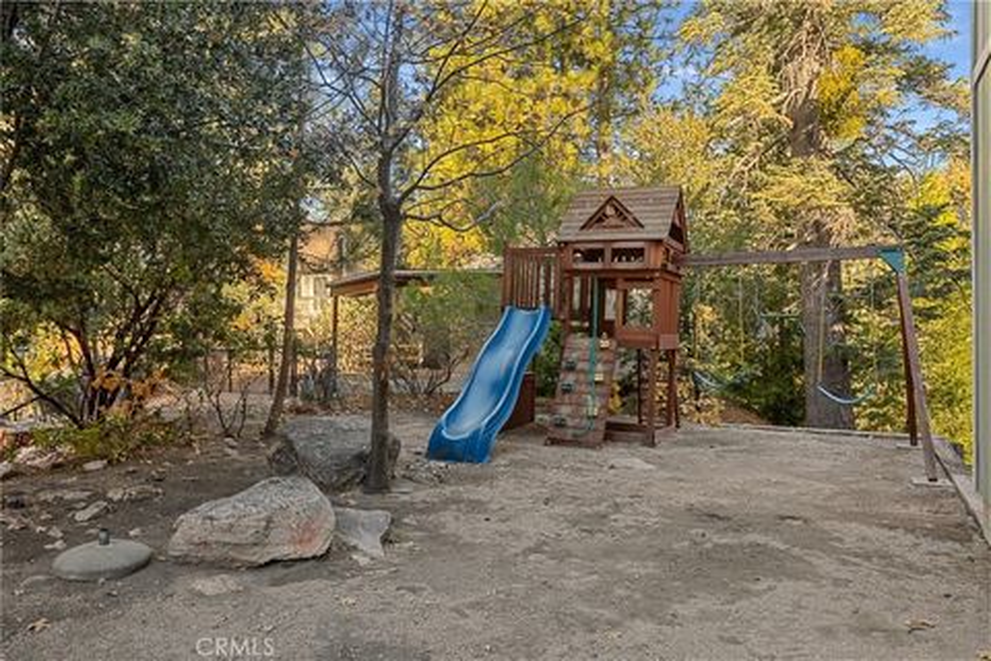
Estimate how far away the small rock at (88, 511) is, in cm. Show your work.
Edge pixels: (74, 519), (107, 503)
Physical span: about 22.8 cm
Span in pixels = sqrt((107 - 74)^2 + (519 - 503)^2) = 37 px
Focal length: about 750 px
Depth = focal length * physical span / span in pixels = 750 * 22.8 / 37 = 462.2 cm
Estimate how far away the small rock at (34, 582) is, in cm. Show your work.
Edge pixels: (18, 589), (53, 577)
Physical span: about 17.1 cm
Span in pixels = sqrt((53 - 18)^2 + (589 - 577)^2) = 37 px
Depth = focal length * physical span / span in pixels = 750 * 17.1 / 37 = 346.6 cm
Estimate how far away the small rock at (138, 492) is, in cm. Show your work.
Edge pixels: (105, 495), (163, 490)
Physical span: about 38.9 cm
Span in pixels = sqrt((163 - 105)^2 + (495 - 490)^2) = 58 px
Depth = focal length * physical span / span in pixels = 750 * 38.9 / 58 = 503.0 cm
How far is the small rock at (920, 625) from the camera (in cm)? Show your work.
Edge pixels: (905, 627), (934, 622)
Physical span: about 11.6 cm
Span in pixels = sqrt((934 - 905)^2 + (627 - 622)^2) = 29 px
Depth = focal length * physical span / span in pixels = 750 * 11.6 / 29 = 300.0 cm
